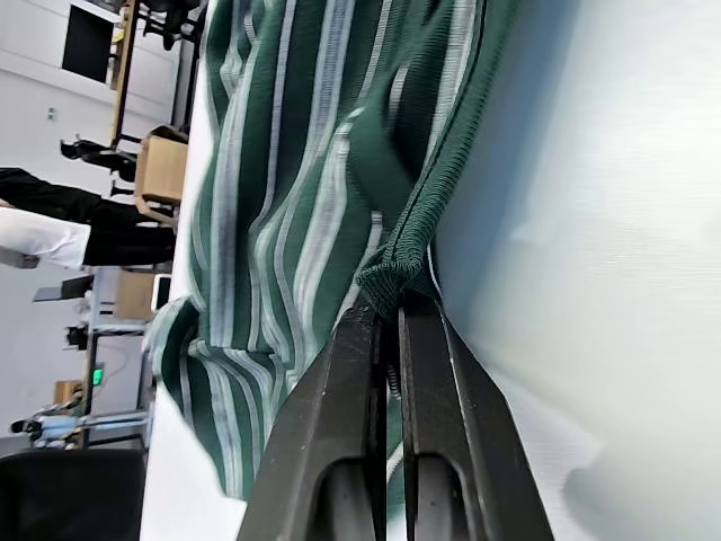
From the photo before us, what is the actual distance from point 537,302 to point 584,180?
35 millimetres

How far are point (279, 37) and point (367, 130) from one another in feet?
0.301

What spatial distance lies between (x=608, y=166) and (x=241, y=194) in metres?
0.156

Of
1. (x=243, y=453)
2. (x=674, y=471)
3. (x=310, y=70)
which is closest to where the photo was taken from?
(x=674, y=471)

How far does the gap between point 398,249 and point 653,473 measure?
8.1cm

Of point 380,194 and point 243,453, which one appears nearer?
point 380,194

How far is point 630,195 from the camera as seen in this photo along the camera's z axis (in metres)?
0.086

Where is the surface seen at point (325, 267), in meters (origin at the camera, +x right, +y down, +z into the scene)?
(-0.016, -0.007, 0.117)

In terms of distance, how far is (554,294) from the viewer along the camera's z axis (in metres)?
0.096

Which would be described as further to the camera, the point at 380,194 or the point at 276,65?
the point at 276,65

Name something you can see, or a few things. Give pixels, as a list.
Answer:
- T-shirt (303, 168)

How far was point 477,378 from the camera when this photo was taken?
0.063m

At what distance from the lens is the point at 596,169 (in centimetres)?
9.2

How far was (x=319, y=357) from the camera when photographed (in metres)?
0.068

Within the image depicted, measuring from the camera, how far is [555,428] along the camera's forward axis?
93 mm

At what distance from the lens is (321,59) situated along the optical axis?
0.146m

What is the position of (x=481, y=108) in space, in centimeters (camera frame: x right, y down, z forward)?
(2.8, -4.7, 8.8)

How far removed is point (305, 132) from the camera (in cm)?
16.1
